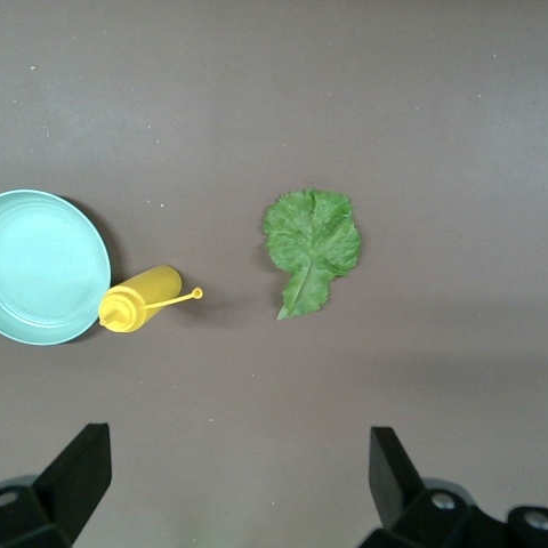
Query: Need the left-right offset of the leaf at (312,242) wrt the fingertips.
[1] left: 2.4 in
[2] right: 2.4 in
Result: 2
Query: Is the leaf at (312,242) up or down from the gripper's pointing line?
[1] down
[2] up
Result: 2
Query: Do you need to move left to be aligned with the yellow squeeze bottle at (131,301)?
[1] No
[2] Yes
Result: 2
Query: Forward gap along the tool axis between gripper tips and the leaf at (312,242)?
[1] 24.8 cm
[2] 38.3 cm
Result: 2
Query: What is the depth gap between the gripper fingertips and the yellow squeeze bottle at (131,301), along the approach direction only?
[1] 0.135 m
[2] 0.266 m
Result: 2
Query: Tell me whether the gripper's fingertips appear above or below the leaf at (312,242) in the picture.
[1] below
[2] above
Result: 1
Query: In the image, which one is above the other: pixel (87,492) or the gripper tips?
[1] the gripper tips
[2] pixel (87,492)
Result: 1
